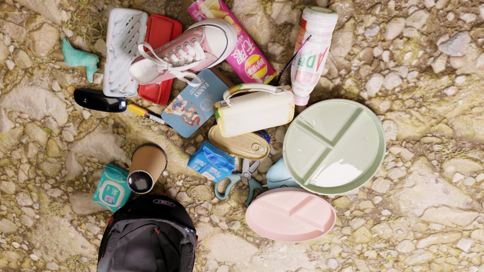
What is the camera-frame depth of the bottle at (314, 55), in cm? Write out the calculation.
Edges: (322, 7), (298, 105)
True span across the line of sight: about 20.6 cm
Span in pixels = sqrt((322 - 298)^2 + (105 - 7)^2) = 101 px
Focal length: about 350 px
Distance = focal length * true span / span in pixels = 350 * 20.6 / 101 = 71.4 cm
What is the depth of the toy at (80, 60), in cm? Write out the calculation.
Edges: (61, 47), (98, 68)
True span across the line of sight: about 9.8 cm
Span in pixels = sqrt((98 - 61)^2 + (68 - 47)^2) = 43 px
Distance = focal length * true span / span in pixels = 350 * 9.8 / 43 = 79.8 cm
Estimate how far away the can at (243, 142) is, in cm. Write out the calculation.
Edges: (208, 136), (269, 147)
True span across the line of sight: about 14.8 cm
Span in pixels = sqrt((269 - 208)^2 + (147 - 136)^2) = 62 px
Distance = focal length * true span / span in pixels = 350 * 14.8 / 62 = 83.5 cm
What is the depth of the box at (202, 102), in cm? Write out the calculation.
Edges: (224, 74), (172, 128)
True span across the line of sight: about 16.8 cm
Span in pixels = sqrt((224 - 172)^2 + (128 - 74)^2) = 75 px
Distance = focal length * true span / span in pixels = 350 * 16.8 / 75 = 78.4 cm
